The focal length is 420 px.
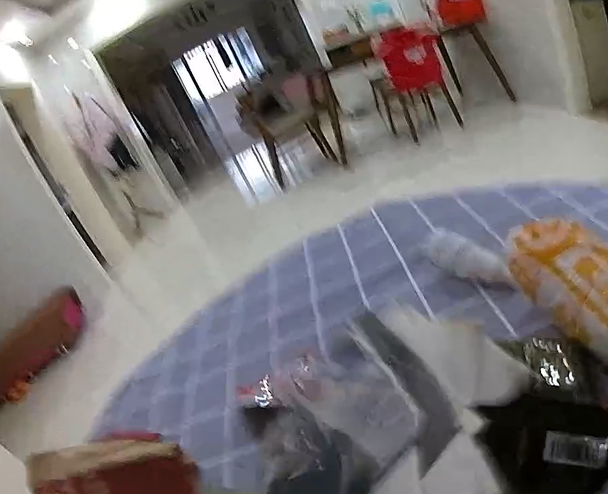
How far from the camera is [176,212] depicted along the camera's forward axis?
13.319 feet

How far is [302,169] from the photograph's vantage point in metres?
3.201

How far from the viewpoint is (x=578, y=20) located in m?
2.000

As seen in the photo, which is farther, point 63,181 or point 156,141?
point 156,141

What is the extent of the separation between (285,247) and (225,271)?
365 mm

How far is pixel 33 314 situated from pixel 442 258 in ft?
10.140

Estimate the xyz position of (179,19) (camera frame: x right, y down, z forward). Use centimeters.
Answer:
(-155.2, -272.8, 430.6)

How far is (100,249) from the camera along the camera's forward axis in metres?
3.702

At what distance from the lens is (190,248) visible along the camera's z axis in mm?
2924

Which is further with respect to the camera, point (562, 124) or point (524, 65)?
point (524, 65)

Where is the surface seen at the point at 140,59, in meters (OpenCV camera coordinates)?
(-1.987, -2.277, 4.386)

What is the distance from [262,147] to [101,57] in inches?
84.92

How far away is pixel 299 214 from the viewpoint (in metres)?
2.471

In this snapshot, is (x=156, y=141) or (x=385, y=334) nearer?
(x=385, y=334)

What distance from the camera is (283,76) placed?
15.551 ft

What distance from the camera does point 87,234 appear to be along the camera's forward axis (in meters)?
3.644

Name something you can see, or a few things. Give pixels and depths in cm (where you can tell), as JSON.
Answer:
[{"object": "bag", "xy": [595, 297], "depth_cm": 15.0}, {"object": "clear crumpled wrapper", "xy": [465, 256]}]

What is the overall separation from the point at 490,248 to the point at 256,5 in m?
5.057
